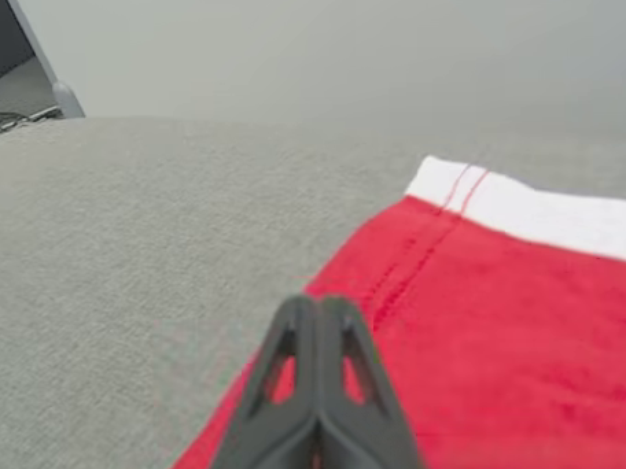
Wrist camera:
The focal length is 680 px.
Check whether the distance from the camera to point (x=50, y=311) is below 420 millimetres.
Yes
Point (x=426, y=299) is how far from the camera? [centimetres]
Approximately 16.1 centimetres.
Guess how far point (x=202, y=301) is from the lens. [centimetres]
Roughly 26.6 centimetres from the viewpoint.
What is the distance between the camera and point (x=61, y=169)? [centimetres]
Close to 45.1 centimetres.
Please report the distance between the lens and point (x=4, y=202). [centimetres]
Estimated at 41.8 centimetres.
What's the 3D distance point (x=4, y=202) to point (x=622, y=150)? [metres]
Looks like 0.349 metres.
